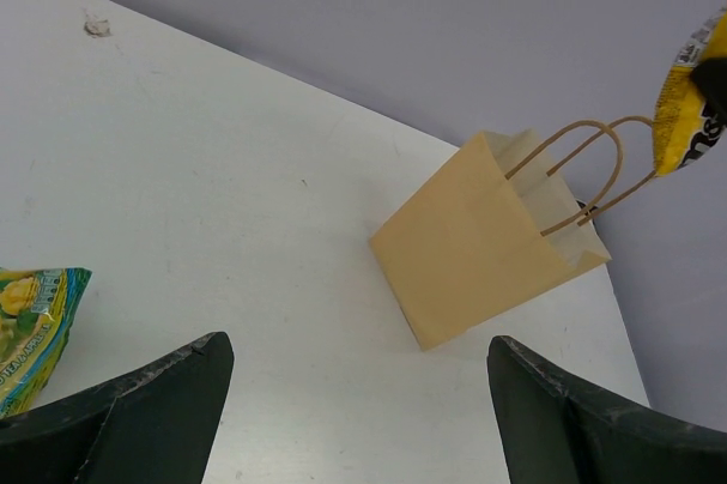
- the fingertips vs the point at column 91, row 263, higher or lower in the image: Lower.
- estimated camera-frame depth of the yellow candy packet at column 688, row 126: 320 mm.
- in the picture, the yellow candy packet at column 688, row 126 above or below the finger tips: Above.
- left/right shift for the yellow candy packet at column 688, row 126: 220 mm right.
